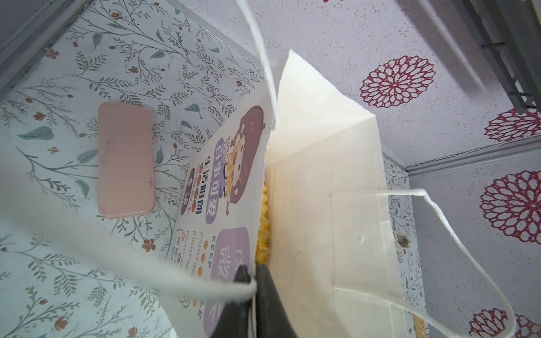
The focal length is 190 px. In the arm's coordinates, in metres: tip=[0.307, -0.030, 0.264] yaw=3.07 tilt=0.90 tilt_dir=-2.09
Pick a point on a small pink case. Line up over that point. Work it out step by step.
Small pink case: pixel (125, 159)
Where the gripper would land: (175, 248)
Gap right in the picture ≈ -0.088 m
Gap up in the picture ≈ 0.118 m
Picture right, in the arm's axes = (cos(yaw), sin(yaw)) = (cos(3.07), sin(3.07)) = (-0.997, 0.072)
Picture up, in the arm's axes = (-sin(yaw), cos(yaw)) = (-0.072, -0.997)
Move = gap right * picture right + gap up * picture up = -0.088 * (-0.997, 0.072) + 0.118 * (-0.072, -0.997) = (0.079, -0.124) m
New position = tip + move = (0.307, -0.030) + (0.079, -0.124) = (0.386, -0.154) m
Length of the move = sqrt(0.079^2 + (-0.124)^2) = 0.147 m
Already lined up (within 0.02 m)? 0.147 >= 0.02, so no
